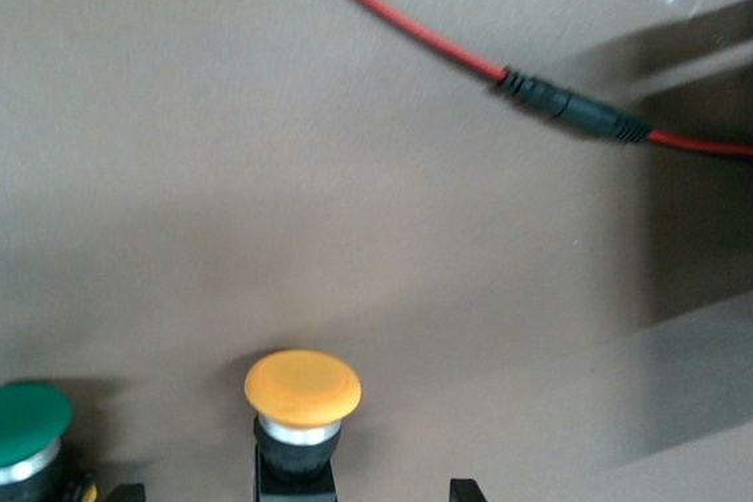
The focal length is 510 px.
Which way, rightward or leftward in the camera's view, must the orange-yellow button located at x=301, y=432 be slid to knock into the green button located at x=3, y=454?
leftward
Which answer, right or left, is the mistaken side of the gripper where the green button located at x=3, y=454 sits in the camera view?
right
